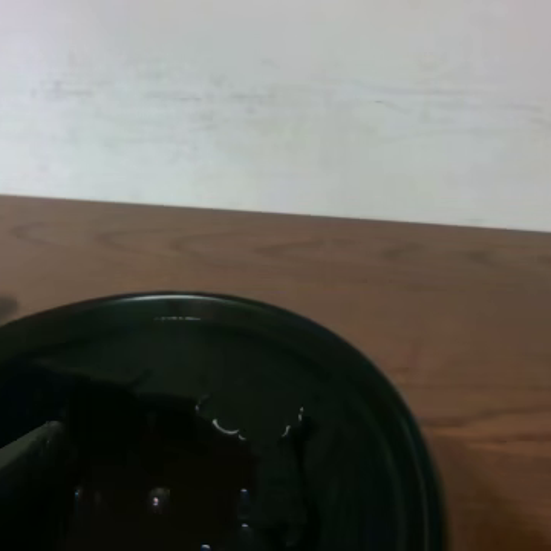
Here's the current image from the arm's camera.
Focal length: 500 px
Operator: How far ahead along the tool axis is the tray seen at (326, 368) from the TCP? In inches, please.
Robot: 9.0 in
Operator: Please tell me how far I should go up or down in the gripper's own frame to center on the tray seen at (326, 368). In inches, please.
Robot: 5.6 in down
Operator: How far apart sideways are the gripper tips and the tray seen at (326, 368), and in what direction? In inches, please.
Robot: 0.5 in right
